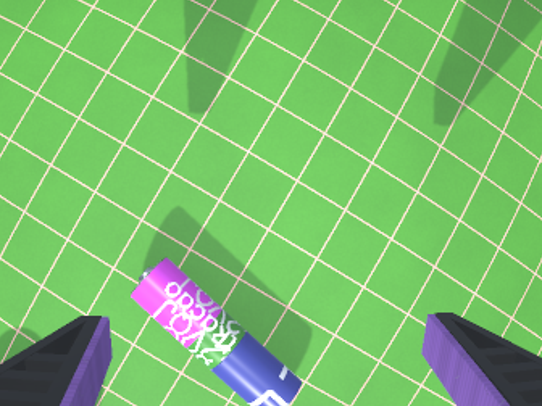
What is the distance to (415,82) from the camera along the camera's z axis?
0.154 m

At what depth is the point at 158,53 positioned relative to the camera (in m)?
0.149

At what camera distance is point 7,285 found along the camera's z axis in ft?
0.464

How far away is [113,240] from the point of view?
0.145 metres

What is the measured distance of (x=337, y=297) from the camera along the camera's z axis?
0.148 m

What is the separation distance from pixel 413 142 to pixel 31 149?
0.112 metres

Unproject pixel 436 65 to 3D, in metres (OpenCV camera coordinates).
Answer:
(0.051, -0.042, 0.155)

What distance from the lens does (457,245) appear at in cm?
15.2

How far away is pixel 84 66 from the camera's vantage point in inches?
5.80

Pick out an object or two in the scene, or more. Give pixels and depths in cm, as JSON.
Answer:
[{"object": "battery", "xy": [216, 339], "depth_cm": 13.1}]

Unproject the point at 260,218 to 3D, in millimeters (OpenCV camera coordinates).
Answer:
(-3, 4, 148)

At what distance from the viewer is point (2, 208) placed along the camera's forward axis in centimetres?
14.3
